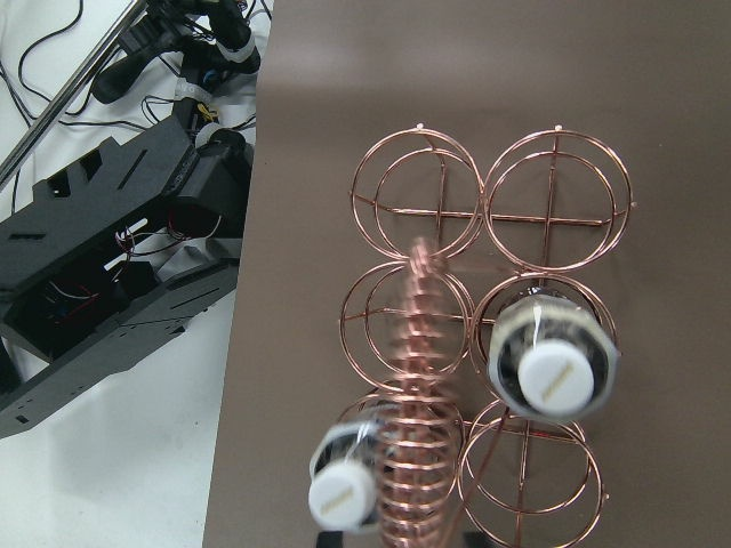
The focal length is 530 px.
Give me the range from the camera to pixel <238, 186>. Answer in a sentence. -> Pixel <238, 186> sits 0.534 meters from the camera.
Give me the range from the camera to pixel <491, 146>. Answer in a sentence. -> Pixel <491, 146> sits 0.443 meters from the camera.
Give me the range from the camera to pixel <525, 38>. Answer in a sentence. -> Pixel <525, 38> sits 0.435 meters from the camera.
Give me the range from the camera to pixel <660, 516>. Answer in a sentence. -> Pixel <660, 516> sits 0.404 meters from the camera.
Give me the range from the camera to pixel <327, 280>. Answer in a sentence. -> Pixel <327, 280> sits 0.483 meters from the camera.
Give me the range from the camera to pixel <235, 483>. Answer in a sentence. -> Pixel <235, 483> sits 0.506 meters from the camera.
